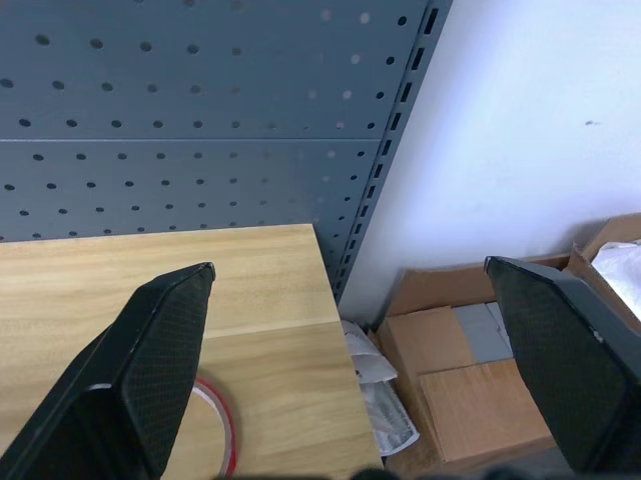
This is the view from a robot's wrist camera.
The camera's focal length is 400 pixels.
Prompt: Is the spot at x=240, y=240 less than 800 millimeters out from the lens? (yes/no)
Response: Yes

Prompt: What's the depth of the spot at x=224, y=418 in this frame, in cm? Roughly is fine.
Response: About 24 centimeters from the camera.

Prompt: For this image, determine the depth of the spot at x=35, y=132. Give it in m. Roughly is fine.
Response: Maybe 0.24 meters.

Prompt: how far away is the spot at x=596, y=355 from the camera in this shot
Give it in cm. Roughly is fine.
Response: 7 centimeters, roughly.

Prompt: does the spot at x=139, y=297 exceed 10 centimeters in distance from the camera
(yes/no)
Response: No

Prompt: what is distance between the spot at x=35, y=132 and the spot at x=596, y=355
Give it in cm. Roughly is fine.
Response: I'd say 30 centimeters.

